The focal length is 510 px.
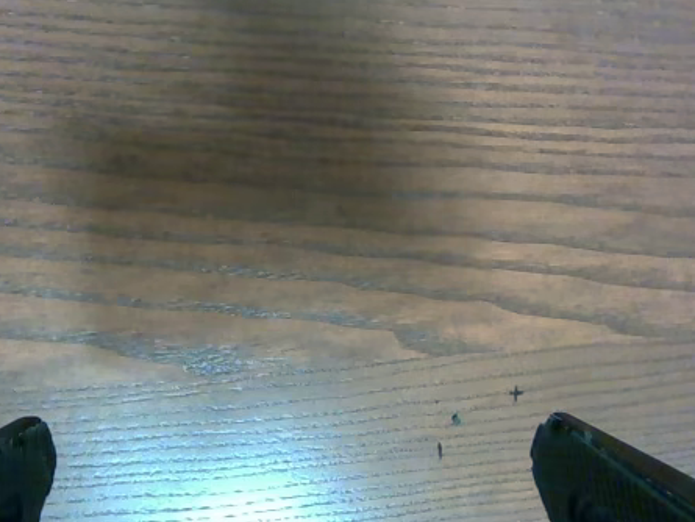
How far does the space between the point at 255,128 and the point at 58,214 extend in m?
0.08

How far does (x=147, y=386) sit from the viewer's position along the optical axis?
0.17 meters

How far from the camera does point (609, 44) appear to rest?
0.758ft

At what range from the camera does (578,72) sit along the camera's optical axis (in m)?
0.23

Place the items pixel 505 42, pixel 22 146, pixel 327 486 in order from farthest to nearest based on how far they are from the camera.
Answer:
pixel 505 42 > pixel 327 486 > pixel 22 146

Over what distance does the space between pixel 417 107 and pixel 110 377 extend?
0.508ft

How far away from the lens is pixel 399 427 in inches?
7.73

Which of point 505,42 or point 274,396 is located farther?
point 505,42

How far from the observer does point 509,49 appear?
8.59 inches

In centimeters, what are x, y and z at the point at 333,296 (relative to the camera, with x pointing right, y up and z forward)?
(-0.6, -1.3, 19.2)

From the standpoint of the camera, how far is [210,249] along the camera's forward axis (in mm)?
181

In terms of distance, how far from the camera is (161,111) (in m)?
0.18

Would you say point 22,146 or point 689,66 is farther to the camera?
point 689,66

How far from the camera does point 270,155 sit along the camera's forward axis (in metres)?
0.19

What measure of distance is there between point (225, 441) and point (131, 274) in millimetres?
69

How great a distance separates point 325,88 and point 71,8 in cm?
9.7

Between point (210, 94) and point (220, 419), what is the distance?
0.12 meters

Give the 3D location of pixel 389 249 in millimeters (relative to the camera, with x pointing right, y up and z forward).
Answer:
(16, 5, 199)

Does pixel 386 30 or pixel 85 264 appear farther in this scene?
pixel 386 30

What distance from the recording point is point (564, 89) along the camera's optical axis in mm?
224

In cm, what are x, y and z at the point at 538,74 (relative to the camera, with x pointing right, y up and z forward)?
(7.9, 7.8, 22.1)

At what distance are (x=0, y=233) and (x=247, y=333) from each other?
0.09 meters

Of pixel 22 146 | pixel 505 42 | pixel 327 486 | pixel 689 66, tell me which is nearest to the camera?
pixel 22 146
